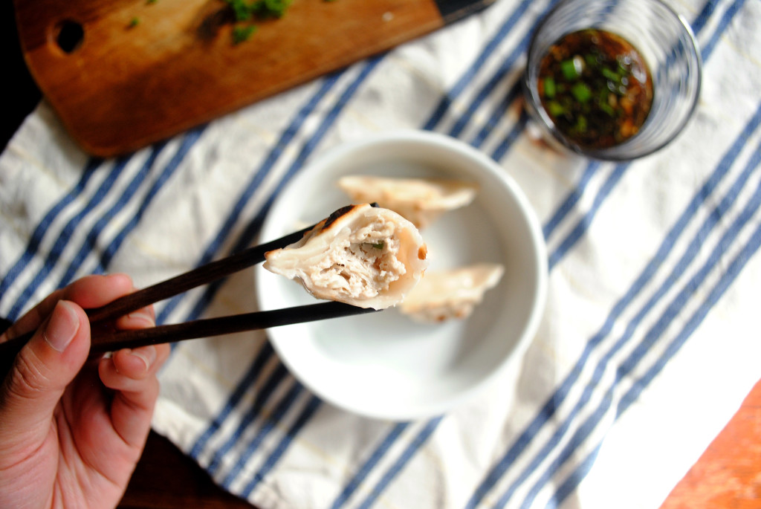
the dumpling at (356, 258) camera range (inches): 11
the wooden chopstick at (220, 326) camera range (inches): 11
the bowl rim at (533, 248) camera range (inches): 15
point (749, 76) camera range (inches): 17
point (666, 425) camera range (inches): 17
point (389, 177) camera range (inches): 16
